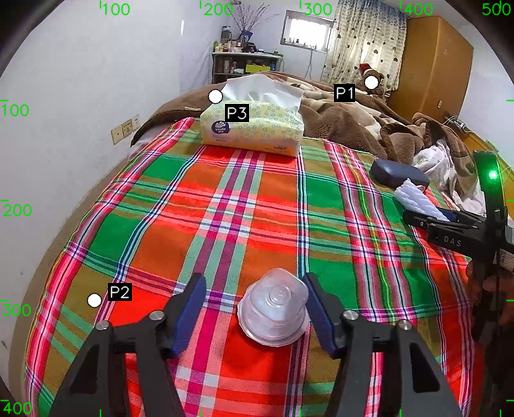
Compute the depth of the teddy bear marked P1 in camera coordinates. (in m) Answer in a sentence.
Looking through the camera, the teddy bear marked P1 is about 1.547m away.
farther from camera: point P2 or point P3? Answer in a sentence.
Of the two, point P2 and point P3, the farther is point P3.
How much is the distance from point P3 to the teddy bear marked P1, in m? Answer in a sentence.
The actual distance between point P3 and the teddy bear marked P1 is close to 2.310m.
